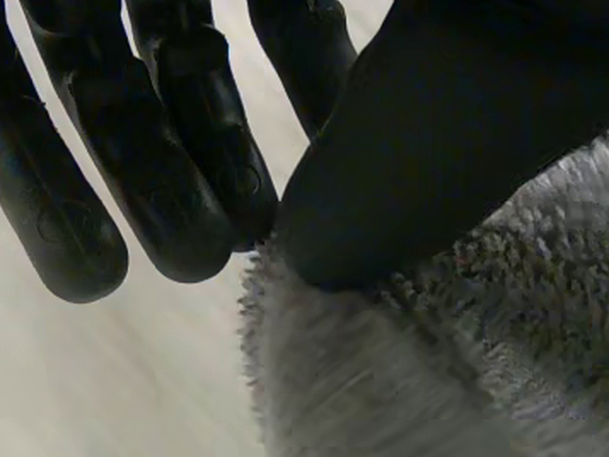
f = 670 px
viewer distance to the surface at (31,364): 19in
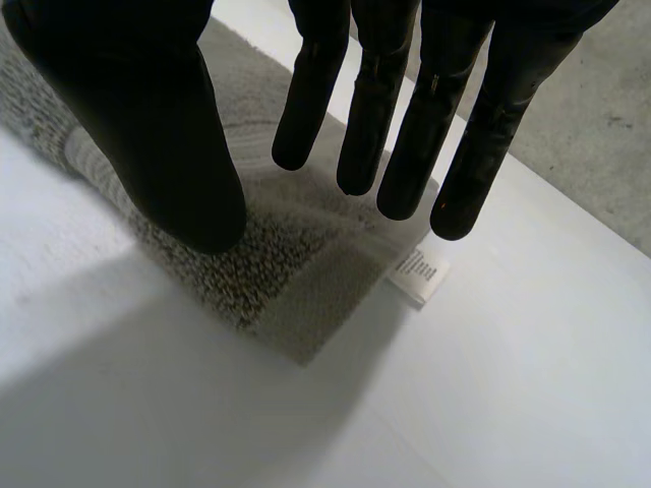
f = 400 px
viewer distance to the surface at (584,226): 19in
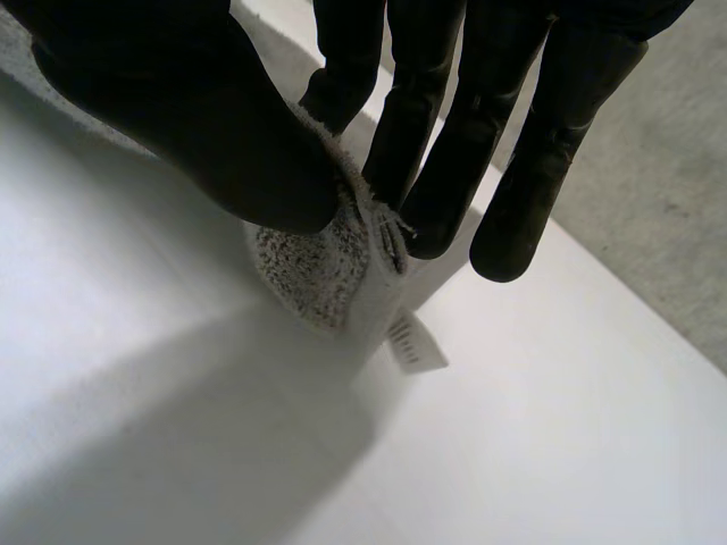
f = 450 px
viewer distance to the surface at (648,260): 23in
